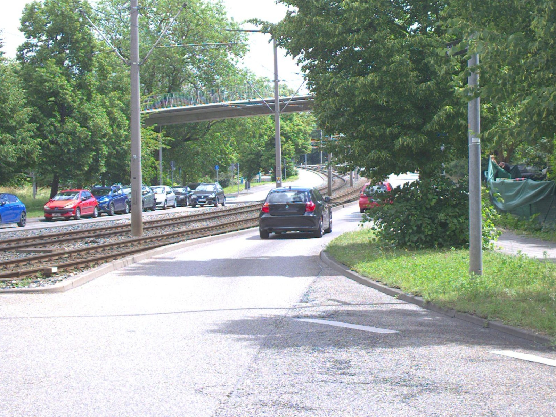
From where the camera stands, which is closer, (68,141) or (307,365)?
(307,365)

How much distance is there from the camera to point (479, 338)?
1195 centimetres

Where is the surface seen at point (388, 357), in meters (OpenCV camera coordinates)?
(0.97, 1.29, 10.45)

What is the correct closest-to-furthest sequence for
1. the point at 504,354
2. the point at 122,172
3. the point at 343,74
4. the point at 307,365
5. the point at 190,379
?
the point at 190,379, the point at 307,365, the point at 504,354, the point at 343,74, the point at 122,172

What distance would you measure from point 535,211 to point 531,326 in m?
19.2

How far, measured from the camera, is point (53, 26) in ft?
213

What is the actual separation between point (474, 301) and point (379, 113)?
8.08 m

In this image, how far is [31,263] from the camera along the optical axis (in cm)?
2526

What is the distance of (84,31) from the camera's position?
6462 cm

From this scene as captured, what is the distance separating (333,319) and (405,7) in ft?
33.7

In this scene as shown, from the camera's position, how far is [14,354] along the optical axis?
1062cm

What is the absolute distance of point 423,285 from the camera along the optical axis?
1602 centimetres

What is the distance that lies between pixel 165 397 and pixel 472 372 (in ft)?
8.63

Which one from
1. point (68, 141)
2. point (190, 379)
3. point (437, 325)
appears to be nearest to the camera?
point (190, 379)

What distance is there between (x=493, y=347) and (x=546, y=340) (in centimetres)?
58

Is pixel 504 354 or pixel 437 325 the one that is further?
pixel 437 325

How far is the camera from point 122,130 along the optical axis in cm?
6914

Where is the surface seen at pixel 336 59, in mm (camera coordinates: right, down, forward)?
(1143, -2910, 23387)

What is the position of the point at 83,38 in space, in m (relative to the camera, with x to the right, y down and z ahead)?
(-10.57, -9.18, 64.71)

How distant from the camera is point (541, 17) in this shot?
44.7 feet

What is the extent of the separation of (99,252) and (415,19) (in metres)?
11.3

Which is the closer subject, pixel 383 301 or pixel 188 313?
pixel 188 313

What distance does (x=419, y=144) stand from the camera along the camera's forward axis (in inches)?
843
